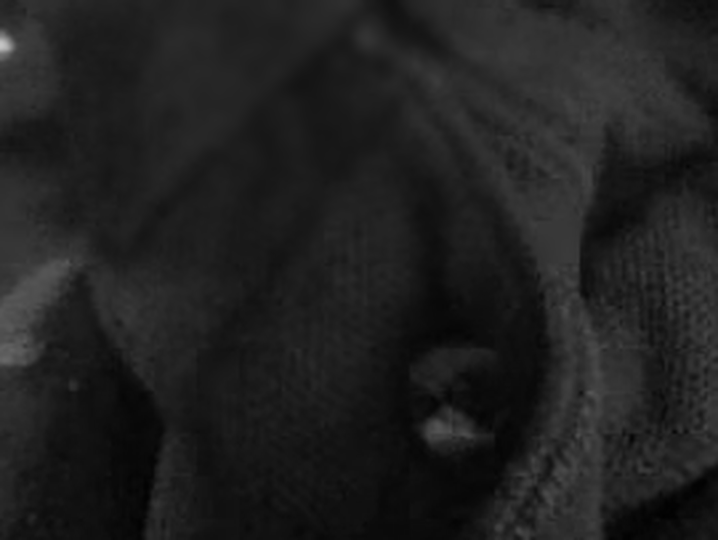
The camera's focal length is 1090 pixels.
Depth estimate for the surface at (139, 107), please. 3.0 inches
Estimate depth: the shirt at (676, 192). 3.0 inches
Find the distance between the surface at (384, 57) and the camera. 2.7 inches
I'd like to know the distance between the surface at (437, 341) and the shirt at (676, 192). 0.9 inches
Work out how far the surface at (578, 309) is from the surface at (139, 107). 1.3 inches
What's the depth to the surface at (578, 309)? 2.5 inches
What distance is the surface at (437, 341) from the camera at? 2.6 inches
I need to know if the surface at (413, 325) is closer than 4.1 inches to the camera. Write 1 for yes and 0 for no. 1
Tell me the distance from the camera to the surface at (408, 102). 2.6 inches
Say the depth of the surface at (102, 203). 3.0 inches
